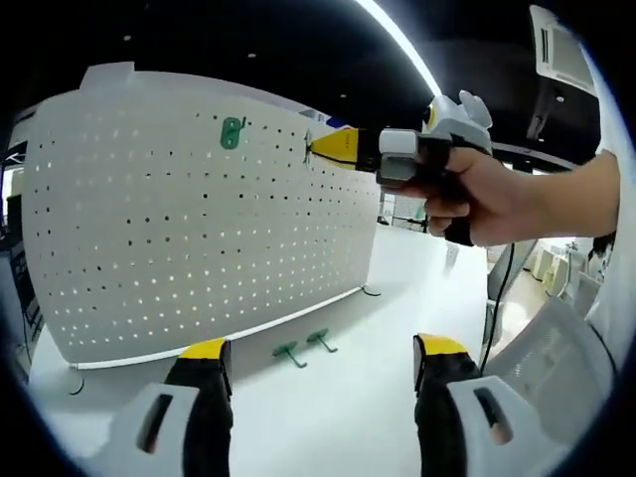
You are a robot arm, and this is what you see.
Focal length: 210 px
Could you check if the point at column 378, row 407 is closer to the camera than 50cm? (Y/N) Y
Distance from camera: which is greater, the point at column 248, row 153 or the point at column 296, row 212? The point at column 296, row 212 is deeper.
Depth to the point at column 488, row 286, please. Around 86.8cm.
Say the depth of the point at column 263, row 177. About 28.5cm.
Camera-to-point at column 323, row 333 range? 33.9cm or so.
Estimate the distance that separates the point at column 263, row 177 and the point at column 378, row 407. About 35.3cm, straight-line.
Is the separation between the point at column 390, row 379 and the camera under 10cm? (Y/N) N
